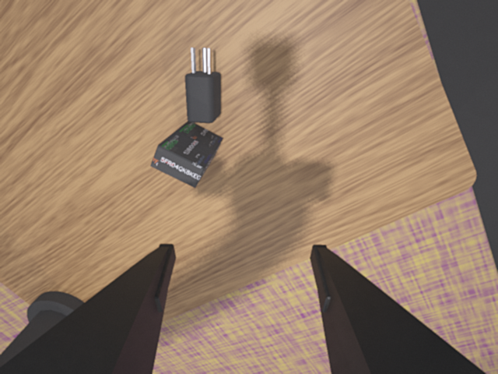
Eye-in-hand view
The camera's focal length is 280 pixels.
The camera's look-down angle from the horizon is 63°.
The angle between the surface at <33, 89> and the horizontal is 0°.
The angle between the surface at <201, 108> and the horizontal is 0°.
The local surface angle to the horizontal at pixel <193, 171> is 0°.
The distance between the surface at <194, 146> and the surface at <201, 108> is 30 millimeters.
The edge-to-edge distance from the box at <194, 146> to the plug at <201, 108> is 11 millimeters.
